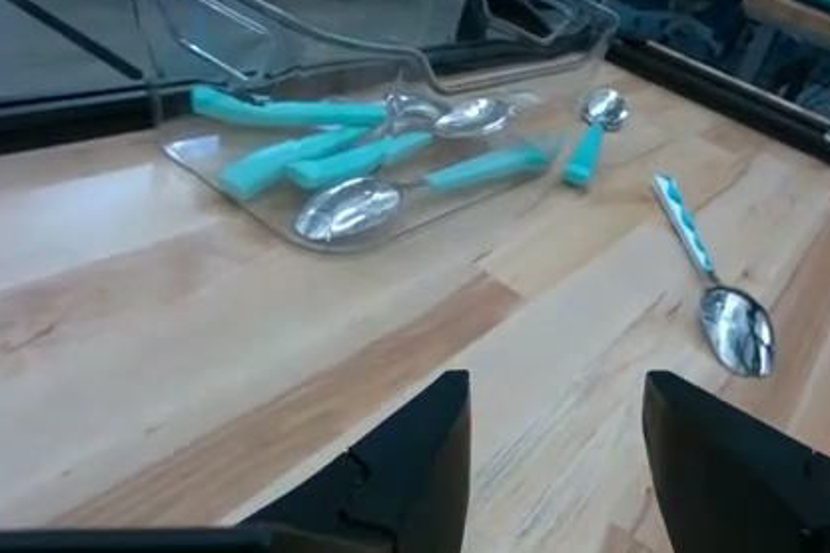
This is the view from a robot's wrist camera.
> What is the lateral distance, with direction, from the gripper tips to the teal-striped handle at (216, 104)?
Left 0.169 metres.
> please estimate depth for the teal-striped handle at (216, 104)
0.358 metres.
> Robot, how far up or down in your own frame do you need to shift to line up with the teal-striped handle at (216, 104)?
Up 0.029 metres.
